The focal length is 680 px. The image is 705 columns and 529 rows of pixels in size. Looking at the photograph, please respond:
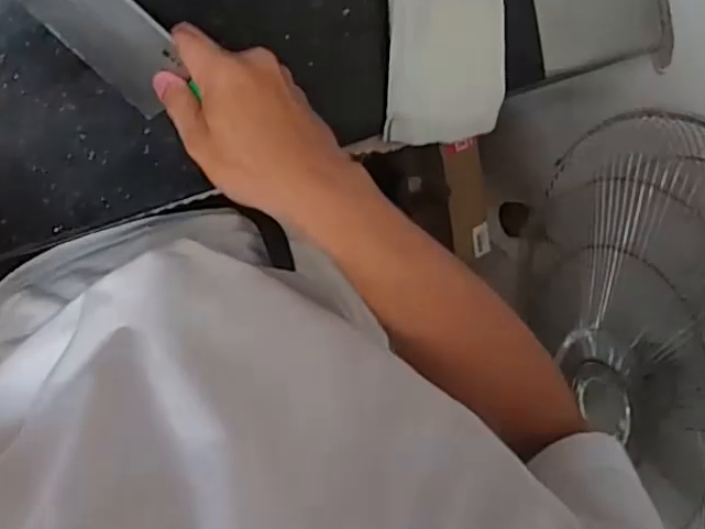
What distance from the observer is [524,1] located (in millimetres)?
580

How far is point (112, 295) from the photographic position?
0.409 m

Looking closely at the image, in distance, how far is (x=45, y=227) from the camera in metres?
0.496

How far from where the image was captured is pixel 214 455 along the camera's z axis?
27.3 cm

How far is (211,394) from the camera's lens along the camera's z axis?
0.997ft

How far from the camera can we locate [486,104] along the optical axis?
1.944 feet

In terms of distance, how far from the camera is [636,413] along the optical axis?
0.576 meters

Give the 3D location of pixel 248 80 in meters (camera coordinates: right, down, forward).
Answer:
(-0.056, -0.104, 0.373)

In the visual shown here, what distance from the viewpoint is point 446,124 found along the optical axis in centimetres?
58.6

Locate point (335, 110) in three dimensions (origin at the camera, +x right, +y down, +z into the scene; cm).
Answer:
(-1.1, -12.4, 54.8)

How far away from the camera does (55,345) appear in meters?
0.397

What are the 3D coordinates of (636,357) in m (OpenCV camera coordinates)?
(0.257, 0.080, 0.556)
